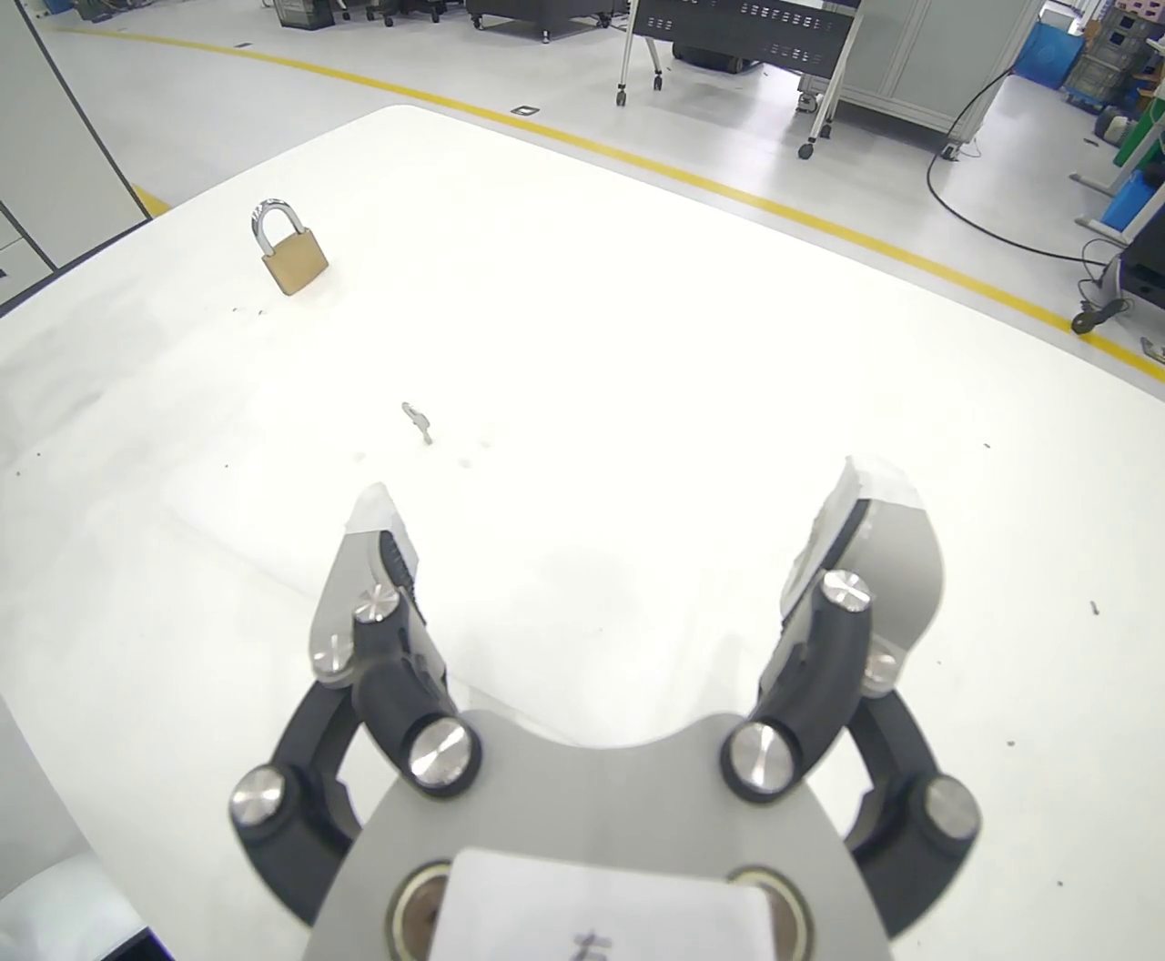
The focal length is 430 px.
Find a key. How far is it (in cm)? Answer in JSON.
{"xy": [418, 420], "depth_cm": 26.5}
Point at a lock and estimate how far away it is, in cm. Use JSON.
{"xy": [291, 247], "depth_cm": 32.2}
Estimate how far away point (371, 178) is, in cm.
43.4
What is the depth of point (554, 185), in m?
0.438
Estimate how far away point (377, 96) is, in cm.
230.6
